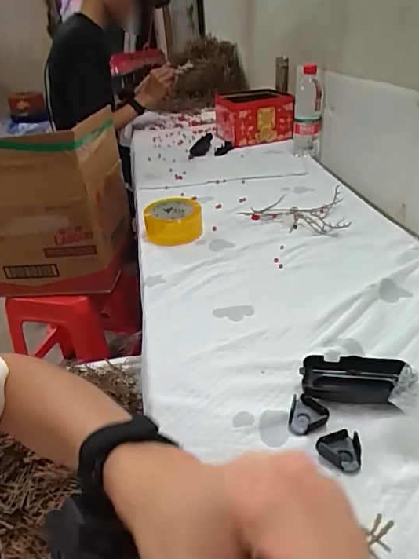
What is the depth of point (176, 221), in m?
0.836
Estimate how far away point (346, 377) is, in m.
0.461
